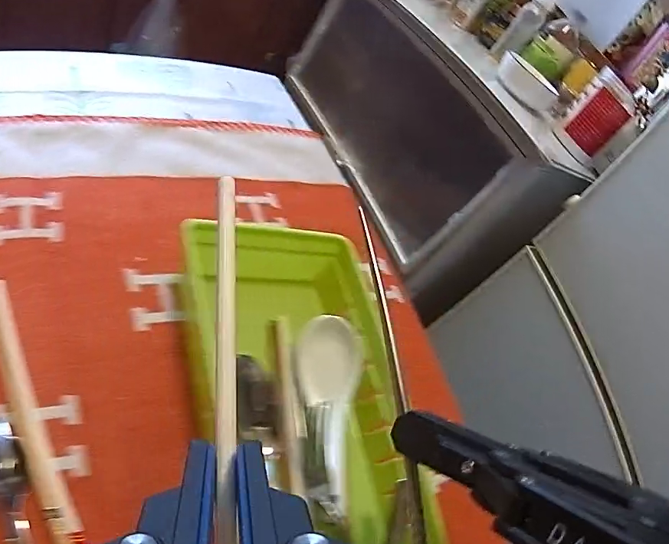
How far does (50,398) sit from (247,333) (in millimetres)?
128

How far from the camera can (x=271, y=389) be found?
256 millimetres

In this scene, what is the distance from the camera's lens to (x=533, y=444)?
62.6 centimetres

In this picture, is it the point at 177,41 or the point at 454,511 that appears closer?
the point at 454,511

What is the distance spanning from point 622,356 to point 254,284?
50.1 centimetres

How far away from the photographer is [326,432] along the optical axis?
0.270 meters

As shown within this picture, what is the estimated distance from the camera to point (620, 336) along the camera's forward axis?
21.25 inches

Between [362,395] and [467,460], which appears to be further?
[362,395]

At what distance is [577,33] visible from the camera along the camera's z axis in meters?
0.741

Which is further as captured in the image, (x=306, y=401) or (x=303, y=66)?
(x=303, y=66)

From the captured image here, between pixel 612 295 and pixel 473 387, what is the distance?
274 mm

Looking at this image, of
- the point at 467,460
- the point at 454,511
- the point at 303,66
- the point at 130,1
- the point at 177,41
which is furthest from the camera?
the point at 303,66

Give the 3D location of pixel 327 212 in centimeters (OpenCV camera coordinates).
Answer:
(-0.5, -5.2, 41.7)

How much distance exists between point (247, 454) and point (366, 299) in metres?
0.207

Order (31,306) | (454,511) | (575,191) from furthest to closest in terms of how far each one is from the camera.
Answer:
(575,191), (454,511), (31,306)

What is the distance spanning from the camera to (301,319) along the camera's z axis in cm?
32.6

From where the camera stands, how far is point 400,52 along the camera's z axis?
80.0cm

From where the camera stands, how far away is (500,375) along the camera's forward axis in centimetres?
68.1

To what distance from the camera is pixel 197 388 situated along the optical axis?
24.7 cm

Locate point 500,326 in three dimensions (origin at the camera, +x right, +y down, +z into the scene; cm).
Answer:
(25.6, 7.6, 68.7)

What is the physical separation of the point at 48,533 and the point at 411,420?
17.6cm

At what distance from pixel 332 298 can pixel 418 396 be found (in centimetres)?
10.0

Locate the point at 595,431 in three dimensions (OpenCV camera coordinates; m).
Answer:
(0.370, 0.199, 0.551)
